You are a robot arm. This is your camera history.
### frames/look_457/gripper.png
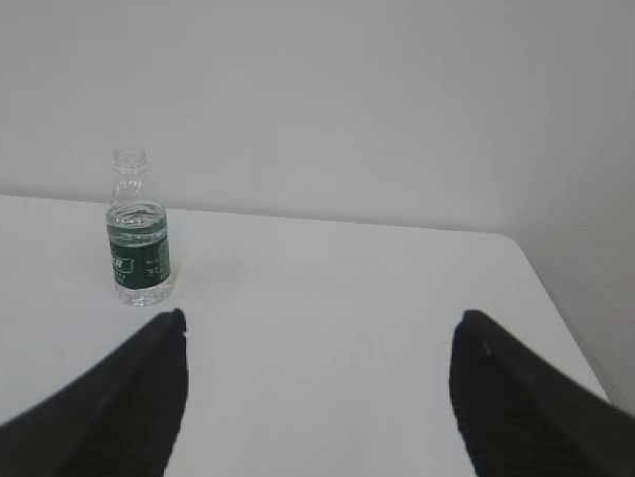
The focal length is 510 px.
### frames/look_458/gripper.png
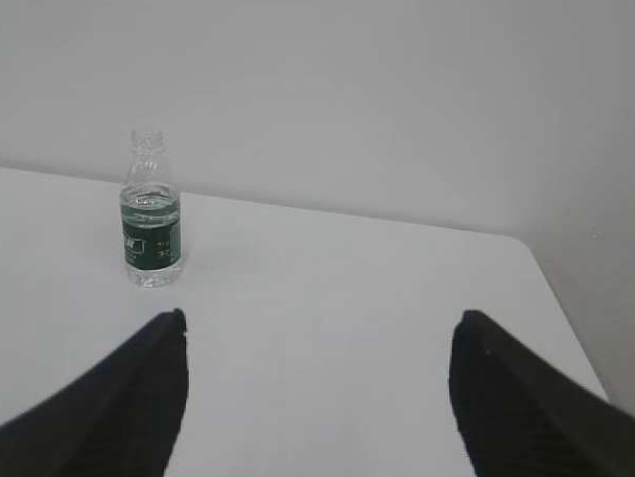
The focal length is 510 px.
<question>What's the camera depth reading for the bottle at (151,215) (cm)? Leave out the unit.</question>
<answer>52.6</answer>
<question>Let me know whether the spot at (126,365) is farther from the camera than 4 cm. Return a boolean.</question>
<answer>true</answer>
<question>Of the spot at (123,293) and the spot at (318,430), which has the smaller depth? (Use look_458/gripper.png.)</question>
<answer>spot at (318,430)</answer>
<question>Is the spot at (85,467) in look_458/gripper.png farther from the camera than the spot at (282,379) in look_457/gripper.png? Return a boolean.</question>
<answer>false</answer>
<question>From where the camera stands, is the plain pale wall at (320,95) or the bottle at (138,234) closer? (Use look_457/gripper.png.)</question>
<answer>bottle</answer>
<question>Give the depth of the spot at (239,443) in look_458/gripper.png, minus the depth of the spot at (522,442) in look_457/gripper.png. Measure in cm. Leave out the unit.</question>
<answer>33.8</answer>
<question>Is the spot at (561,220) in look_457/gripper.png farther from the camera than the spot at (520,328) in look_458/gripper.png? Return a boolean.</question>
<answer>true</answer>
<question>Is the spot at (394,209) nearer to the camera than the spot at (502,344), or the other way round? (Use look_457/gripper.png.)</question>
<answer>spot at (502,344)</answer>
